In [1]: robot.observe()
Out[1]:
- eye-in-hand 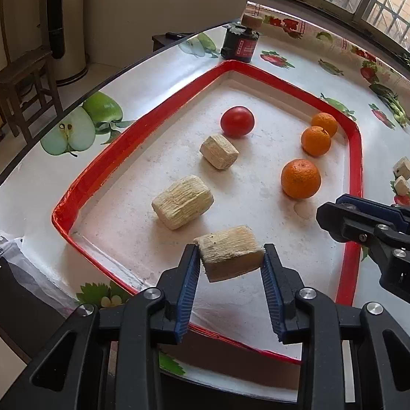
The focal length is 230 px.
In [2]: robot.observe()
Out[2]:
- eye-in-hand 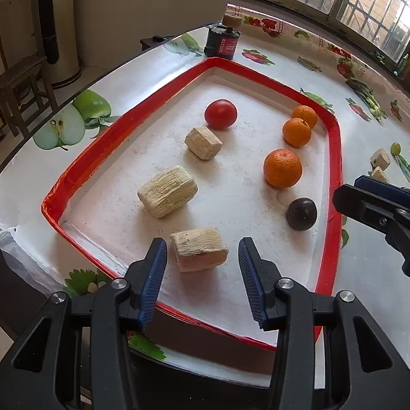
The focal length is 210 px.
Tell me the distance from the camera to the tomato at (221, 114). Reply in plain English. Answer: The tomato at (221, 114) sits about 20.4 centimeters away.
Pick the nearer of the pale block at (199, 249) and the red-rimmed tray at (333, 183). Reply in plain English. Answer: The pale block.
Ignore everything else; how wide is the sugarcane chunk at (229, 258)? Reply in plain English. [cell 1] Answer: Looks like 2.9 centimeters.
